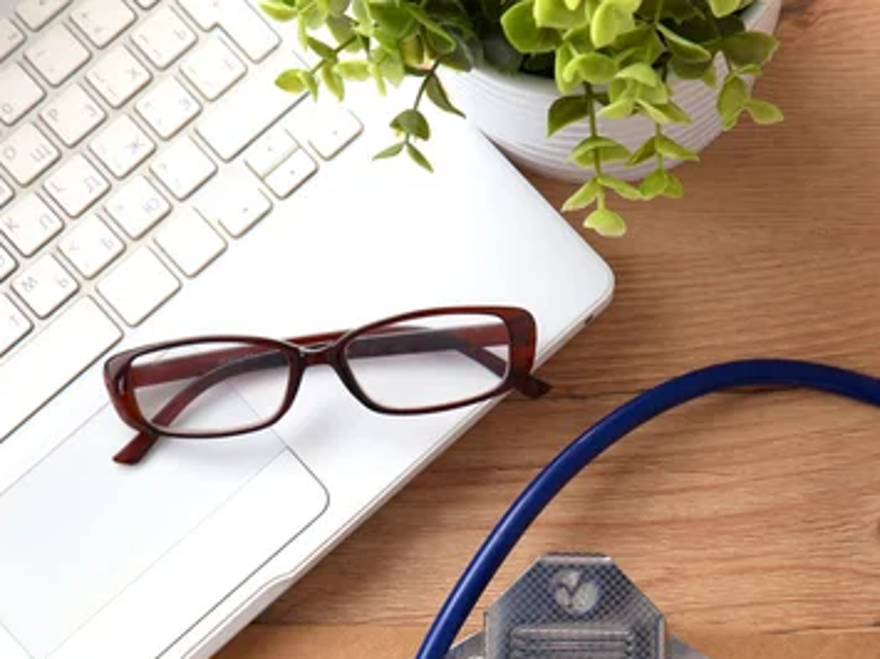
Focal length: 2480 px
The scene depth at the eyeglasses at <355, 357> is 0.78 meters.
The segment joining the glasses lens at <432, 360> and the red-brown glasses frame at <301, 362> has a length of 0.04 meters.
The glasses lens at <432, 360> is at a depth of 0.79 meters.
The range from the camera to the red-brown glasses frame at <301, 362> is 0.78 meters.
A string stretched from the eyeglasses at <355, 357> to the surface at <611, 360> would measure 0.09 meters.
The direct distance between the surface at <839, 201> and the surface at <194, 422> works out to 0.22 meters.
